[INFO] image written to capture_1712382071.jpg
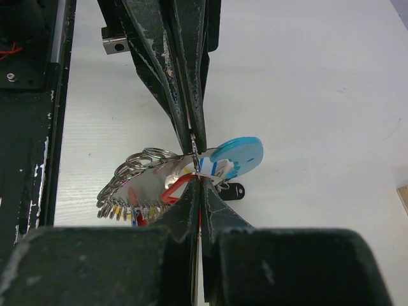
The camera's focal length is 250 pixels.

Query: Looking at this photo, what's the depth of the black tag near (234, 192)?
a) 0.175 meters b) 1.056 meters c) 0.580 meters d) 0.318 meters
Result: d
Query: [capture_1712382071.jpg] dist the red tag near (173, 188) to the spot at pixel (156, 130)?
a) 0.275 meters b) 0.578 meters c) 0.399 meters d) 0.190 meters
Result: d
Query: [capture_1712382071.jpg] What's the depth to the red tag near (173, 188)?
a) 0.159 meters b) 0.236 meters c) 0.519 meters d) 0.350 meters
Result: a
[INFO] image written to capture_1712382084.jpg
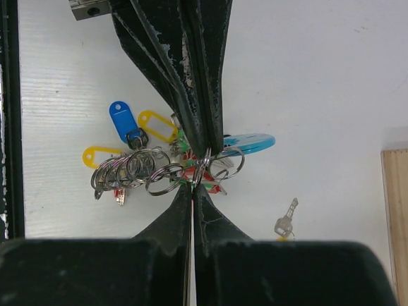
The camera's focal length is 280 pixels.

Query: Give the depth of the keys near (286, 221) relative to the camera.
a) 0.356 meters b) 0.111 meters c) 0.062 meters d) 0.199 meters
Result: a
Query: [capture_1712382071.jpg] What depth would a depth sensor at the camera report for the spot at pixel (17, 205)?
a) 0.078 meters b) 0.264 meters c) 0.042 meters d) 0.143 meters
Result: b
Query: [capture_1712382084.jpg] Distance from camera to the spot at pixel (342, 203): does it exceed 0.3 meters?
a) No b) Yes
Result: b
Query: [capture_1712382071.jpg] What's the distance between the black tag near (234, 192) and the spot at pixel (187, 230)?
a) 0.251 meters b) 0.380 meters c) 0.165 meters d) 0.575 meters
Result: a
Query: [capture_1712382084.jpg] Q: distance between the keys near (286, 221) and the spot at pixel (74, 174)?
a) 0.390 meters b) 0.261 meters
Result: b
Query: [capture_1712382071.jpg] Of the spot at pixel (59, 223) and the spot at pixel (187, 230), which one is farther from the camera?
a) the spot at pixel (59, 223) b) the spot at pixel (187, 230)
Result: a
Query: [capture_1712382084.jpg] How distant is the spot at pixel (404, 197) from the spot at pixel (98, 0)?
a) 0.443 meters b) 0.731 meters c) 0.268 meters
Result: a
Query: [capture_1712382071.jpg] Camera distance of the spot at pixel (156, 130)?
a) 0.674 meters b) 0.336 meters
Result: b
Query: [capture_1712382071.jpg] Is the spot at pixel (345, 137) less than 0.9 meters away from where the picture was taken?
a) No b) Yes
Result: b
